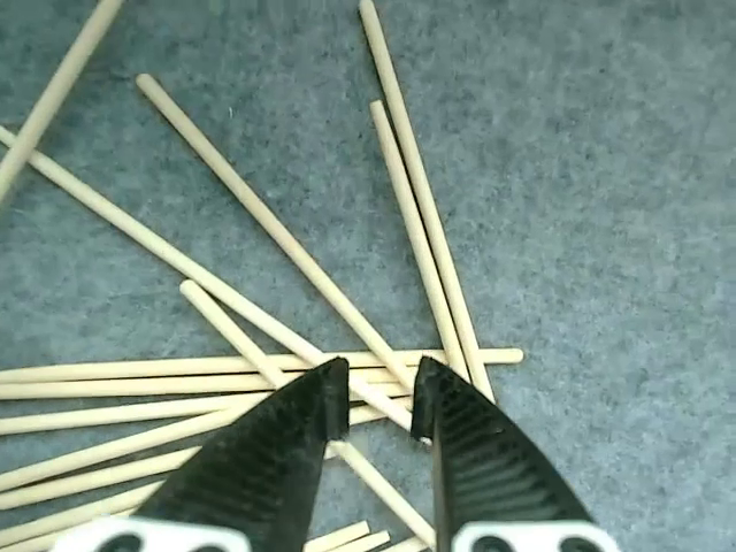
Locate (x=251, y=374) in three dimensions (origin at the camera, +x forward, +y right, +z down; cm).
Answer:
(18.9, -4.7, 3.6)

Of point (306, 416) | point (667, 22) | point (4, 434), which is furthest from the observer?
point (667, 22)

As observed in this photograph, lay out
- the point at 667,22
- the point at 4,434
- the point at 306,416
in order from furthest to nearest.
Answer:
1. the point at 667,22
2. the point at 4,434
3. the point at 306,416

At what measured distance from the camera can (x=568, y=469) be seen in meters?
0.202

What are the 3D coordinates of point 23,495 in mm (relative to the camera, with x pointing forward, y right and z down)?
(181, -125, 77)

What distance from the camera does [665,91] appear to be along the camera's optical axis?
0.661 feet

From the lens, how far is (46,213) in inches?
7.19

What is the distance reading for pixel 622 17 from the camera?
19.9 centimetres

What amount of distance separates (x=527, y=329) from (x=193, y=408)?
12.6 centimetres

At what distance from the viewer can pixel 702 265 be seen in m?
0.204

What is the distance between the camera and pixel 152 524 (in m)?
0.073

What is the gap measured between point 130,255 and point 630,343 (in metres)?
0.190

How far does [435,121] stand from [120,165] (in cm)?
11.5

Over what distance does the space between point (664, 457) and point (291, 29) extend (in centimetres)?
21.7

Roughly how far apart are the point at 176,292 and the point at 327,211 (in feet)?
0.202

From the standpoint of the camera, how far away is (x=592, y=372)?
7.93 inches

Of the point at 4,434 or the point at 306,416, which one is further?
the point at 4,434

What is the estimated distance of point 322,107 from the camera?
190 millimetres

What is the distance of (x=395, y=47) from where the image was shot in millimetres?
192

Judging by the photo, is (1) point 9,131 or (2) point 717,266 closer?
(1) point 9,131

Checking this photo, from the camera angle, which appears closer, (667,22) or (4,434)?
(4,434)

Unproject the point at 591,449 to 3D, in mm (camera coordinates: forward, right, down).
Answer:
(202, 82, 67)

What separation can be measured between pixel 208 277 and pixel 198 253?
0.010 metres
